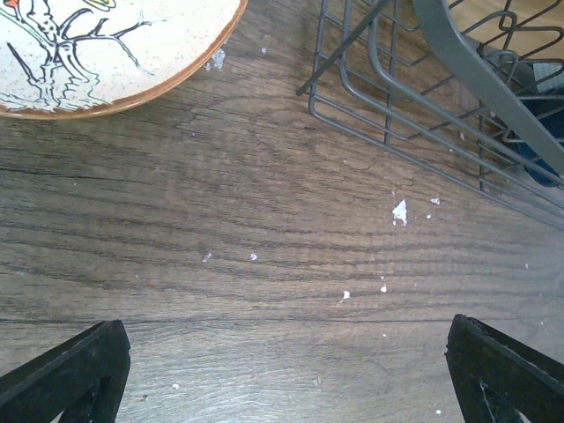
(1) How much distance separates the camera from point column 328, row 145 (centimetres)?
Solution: That's 22.7cm.
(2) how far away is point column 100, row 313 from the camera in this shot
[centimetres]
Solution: Looks like 15.0cm.
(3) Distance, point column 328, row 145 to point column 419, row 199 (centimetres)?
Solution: It's about 9.1cm.
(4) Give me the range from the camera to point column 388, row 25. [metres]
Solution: Roughly 0.274m.
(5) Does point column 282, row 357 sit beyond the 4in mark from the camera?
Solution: Yes
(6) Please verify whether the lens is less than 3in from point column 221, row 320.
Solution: No
